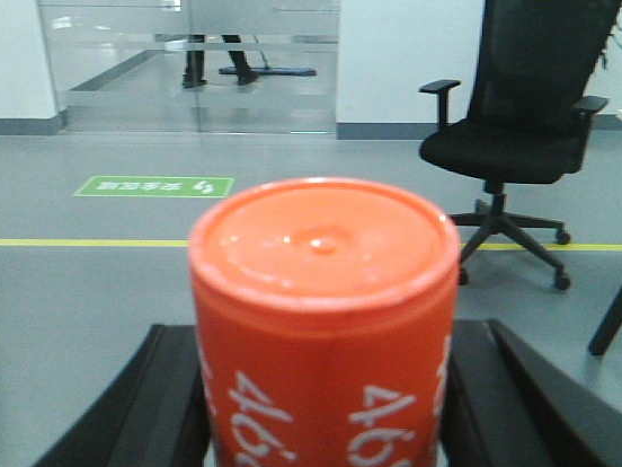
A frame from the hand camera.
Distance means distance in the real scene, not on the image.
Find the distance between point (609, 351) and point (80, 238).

1.96 metres.

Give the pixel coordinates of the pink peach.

There isn't a pink peach in this view.

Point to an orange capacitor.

(323, 338)

